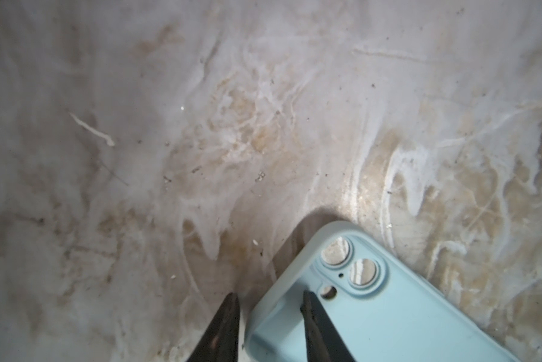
To center the gripper on the phone case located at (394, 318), go left or right?
Right
How far is the phone case from where the picture was taken in mm? Roughly is fine. Write numbers in words.
One hundred two millimetres
